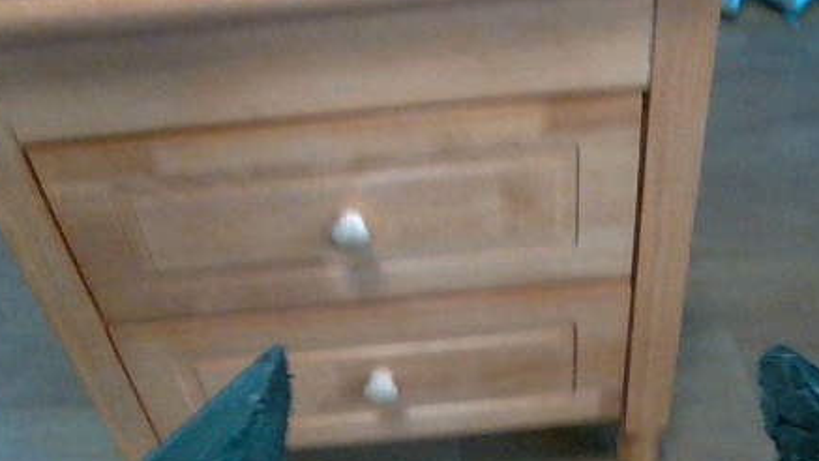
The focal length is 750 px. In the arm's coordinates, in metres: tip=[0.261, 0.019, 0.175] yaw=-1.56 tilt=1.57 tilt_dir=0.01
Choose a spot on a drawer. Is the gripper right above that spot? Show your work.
Drawer: at (323, 205)
Spot straight below the gripper: below the picture
Gap right in the picture ≈ -0.106 m
Gap up in the picture ≈ 0.331 m
Picture right, in the arm's axes = (cos(yaw), sin(yaw)) = (cos(-1.56), sin(-1.56)) = (0.011, -1.000)
Picture up, in the arm's axes = (-sin(yaw), cos(yaw)) = (1.000, 0.011)
Move = gap right × picture right + gap up × picture up = -0.106 × (0.011, -1.000) + 0.331 × (1.000, 0.011) = (0.330, 0.110) m
Goal = tip + move = (0.261, 0.019) + (0.330, 0.110) = (0.591, 0.129) m
Length of the move = √(0.330² + 0.110²) = 0.348 m
Lined up (within 0.02 m)? 0.348 ≥ 0.02, so no
